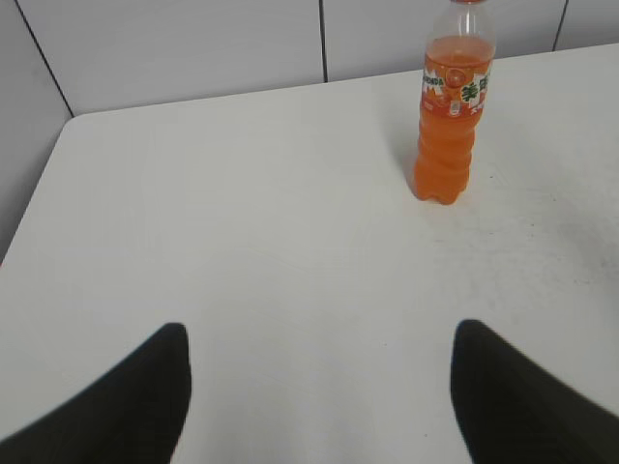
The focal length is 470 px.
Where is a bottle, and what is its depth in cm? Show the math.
Pixel: (450, 116)
Endpoints: (421, 94), (484, 106)
Apparent span = √((484 − 421)² + (106 − 94)²) = 64 px
True span ≈ 5.8 cm
Depth = focal length × true span / apparent span = 470 × 5.8 / 64 = 42.6 cm
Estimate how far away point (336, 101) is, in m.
0.68
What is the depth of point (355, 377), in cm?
37.8
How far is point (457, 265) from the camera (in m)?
0.45
